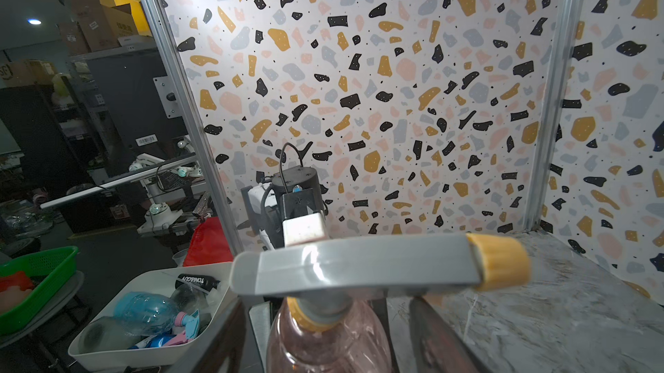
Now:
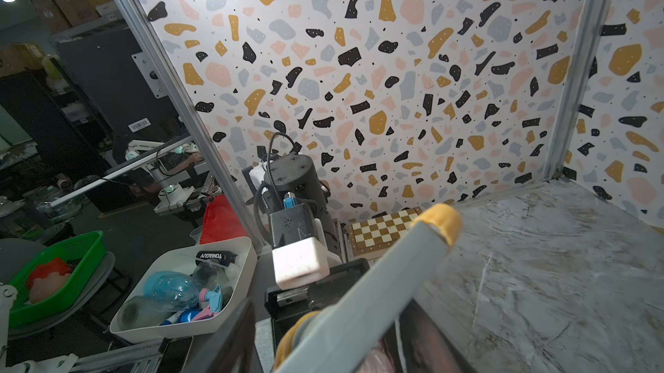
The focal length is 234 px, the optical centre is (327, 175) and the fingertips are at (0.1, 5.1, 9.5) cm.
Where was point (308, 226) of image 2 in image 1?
[316, 205]
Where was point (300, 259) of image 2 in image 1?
[307, 228]
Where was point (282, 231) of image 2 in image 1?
[292, 207]
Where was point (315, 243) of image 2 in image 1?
[321, 218]
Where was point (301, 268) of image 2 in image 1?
[309, 234]
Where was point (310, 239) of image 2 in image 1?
[317, 214]
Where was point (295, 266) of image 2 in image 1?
[303, 233]
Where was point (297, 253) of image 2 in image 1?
[305, 224]
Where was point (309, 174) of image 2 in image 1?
[314, 180]
